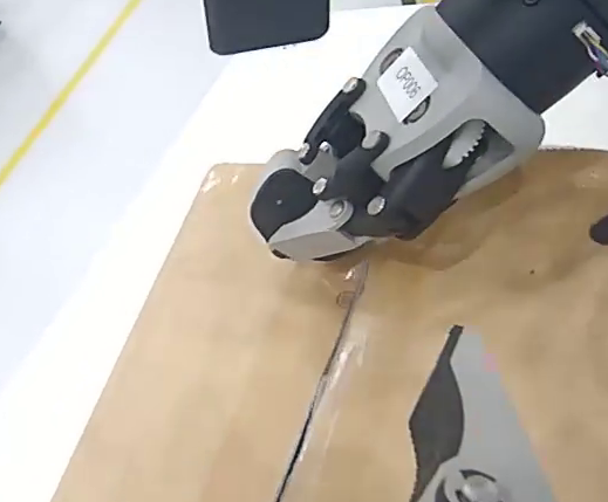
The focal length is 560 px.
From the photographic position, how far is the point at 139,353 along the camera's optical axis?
0.300m

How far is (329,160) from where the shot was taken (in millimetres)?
271

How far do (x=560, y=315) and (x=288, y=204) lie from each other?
119 mm

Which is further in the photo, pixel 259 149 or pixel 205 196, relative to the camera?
pixel 259 149

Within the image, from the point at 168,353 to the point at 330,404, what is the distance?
0.320 feet

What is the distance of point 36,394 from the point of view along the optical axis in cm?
53.7

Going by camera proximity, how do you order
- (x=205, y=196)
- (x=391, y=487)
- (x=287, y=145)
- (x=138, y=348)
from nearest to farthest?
(x=391, y=487) → (x=138, y=348) → (x=205, y=196) → (x=287, y=145)

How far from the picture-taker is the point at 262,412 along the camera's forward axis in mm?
252

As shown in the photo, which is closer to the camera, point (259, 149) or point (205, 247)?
point (205, 247)

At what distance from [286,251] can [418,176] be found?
7.7 cm

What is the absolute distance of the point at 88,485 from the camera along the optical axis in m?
0.263

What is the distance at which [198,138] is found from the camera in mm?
670

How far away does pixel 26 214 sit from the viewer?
6.406 ft

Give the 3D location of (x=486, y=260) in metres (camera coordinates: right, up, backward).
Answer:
(0.073, -0.004, -0.254)

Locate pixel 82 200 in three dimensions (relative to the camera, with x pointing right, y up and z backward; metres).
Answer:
(-0.748, 0.182, -1.847)

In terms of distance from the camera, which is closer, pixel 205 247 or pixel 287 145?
pixel 205 247

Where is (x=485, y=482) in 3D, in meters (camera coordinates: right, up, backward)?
(0.027, -0.035, -0.091)

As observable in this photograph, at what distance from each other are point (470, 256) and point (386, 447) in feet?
0.289

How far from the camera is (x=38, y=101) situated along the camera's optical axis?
247.0 cm

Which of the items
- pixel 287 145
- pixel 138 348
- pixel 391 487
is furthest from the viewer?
pixel 287 145

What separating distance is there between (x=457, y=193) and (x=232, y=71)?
54.8cm

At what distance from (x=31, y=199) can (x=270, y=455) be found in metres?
2.059

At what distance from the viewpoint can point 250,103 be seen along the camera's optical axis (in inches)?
26.30
